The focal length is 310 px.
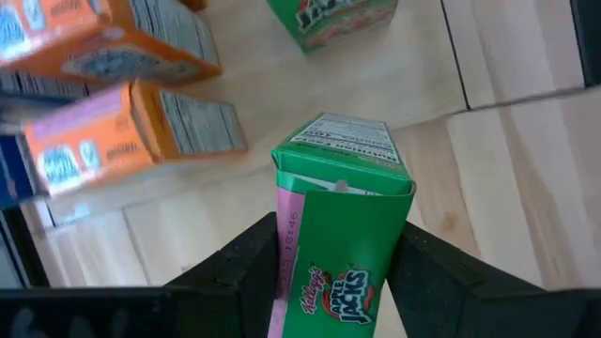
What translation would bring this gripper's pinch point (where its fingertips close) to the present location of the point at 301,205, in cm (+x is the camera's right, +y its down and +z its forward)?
(-1.0, -1.0, -2.8)

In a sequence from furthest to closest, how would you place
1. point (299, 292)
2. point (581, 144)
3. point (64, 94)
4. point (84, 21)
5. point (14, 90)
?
point (581, 144) → point (64, 94) → point (14, 90) → point (84, 21) → point (299, 292)

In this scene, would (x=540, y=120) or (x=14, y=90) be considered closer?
(x=14, y=90)

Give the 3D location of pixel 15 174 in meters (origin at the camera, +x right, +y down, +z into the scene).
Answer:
(-0.170, 0.001, 0.178)

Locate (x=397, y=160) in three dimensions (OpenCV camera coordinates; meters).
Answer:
(0.028, -0.004, 0.092)

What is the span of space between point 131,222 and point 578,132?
17.61 inches

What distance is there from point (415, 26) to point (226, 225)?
253 millimetres

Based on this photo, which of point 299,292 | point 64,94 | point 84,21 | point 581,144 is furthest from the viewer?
point 581,144

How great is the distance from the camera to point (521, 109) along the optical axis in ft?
0.86

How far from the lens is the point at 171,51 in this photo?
0.19m

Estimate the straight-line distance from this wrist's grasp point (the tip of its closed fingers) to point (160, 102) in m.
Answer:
0.11

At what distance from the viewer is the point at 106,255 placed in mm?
355

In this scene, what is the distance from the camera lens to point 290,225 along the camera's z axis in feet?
0.27

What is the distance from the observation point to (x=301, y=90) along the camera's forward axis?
248 millimetres

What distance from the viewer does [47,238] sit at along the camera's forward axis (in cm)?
36.8

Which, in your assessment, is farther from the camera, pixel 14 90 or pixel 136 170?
pixel 14 90

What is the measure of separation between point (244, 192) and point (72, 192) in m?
0.17

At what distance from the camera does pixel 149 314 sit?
3.6 centimetres

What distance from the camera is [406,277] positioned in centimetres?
8.3

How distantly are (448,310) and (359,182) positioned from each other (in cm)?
3.5

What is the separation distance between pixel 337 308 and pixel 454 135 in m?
0.24

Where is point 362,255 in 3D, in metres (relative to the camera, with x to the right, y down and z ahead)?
(0.016, 0.023, 0.082)

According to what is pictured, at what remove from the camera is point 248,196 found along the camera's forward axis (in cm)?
31.4

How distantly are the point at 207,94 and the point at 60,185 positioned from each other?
0.14m

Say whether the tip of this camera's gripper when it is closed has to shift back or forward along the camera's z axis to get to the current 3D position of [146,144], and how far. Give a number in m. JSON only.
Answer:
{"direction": "forward", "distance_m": 0.034}

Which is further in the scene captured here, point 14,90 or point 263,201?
point 263,201

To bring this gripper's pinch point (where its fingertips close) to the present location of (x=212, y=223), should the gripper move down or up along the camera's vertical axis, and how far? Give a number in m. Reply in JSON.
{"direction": "down", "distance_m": 0.037}
